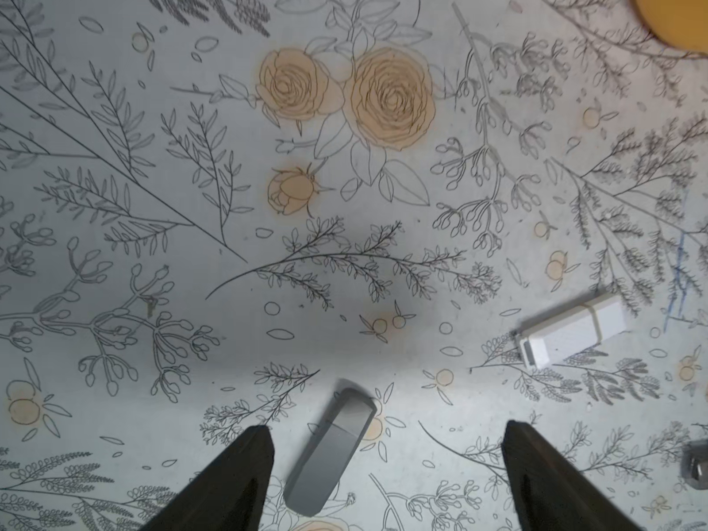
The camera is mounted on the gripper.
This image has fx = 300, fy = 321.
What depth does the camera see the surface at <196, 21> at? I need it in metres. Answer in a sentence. The depth of the surface at <196, 21> is 0.119 m.
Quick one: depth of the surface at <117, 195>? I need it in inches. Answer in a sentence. The camera sees the surface at <117, 195> at a depth of 4.9 in.
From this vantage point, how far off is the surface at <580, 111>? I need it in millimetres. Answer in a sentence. The camera is separated from the surface at <580, 111> by 131 mm.
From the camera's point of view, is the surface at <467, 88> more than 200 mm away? no
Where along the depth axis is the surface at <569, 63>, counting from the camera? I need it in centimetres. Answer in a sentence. The range from the camera to the surface at <569, 63> is 12.8 cm.
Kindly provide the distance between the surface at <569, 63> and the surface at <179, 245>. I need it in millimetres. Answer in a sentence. A straight line from the surface at <569, 63> to the surface at <179, 245> would be 187 mm long.
